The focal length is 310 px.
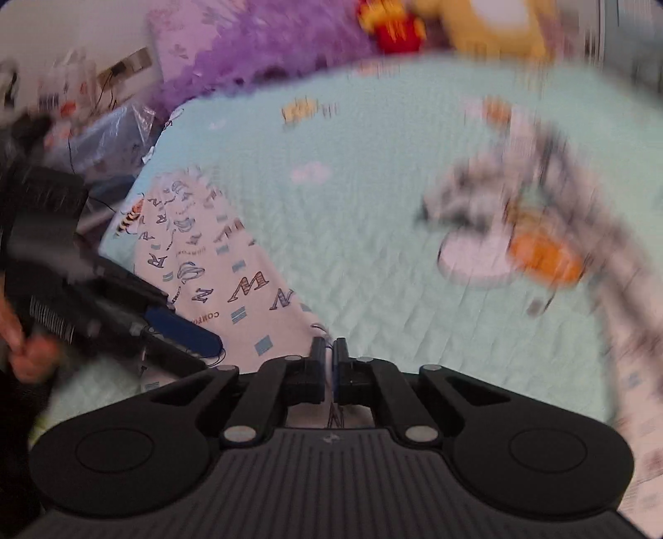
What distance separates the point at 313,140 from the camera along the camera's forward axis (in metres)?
0.410

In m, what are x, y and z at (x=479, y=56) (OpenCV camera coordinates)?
(0.457, -0.670, 0.712)

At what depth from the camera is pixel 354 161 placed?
0.351 metres

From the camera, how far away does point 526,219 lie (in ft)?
0.800

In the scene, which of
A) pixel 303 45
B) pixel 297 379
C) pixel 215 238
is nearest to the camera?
pixel 297 379

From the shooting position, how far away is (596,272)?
0.183 metres

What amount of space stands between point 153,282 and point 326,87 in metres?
0.545

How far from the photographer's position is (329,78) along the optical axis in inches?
25.29

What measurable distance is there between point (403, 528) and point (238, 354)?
18.9cm

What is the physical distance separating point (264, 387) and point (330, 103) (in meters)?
0.551

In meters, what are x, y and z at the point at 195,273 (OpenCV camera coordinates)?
(-0.128, 0.003, 0.268)

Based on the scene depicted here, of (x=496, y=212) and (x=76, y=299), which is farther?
(x=496, y=212)

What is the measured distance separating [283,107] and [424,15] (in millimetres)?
677

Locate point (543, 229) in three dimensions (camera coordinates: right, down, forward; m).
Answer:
(0.190, -0.037, 0.231)

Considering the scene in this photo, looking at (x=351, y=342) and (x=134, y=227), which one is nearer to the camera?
(x=351, y=342)

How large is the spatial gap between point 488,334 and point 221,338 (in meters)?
0.188

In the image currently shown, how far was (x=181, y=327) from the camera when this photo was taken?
200 millimetres

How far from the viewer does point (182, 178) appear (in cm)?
40.9

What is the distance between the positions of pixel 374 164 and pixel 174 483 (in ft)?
1.145

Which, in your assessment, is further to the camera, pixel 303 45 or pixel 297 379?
pixel 303 45

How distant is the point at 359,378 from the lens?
0.096 m

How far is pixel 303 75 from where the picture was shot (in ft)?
2.196

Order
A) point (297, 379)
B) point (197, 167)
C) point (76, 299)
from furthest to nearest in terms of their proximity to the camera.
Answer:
point (197, 167) > point (76, 299) > point (297, 379)
